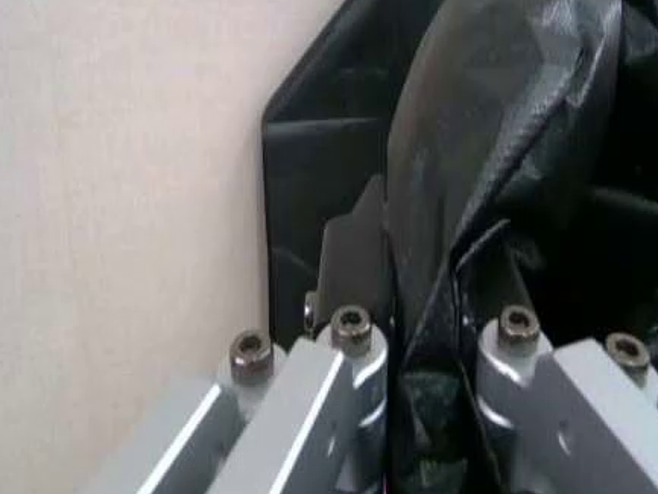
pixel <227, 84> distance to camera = 11.6 inches.
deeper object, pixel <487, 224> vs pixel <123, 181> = Pixel <123, 181>.
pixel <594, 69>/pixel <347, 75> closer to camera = Pixel <594, 69>.
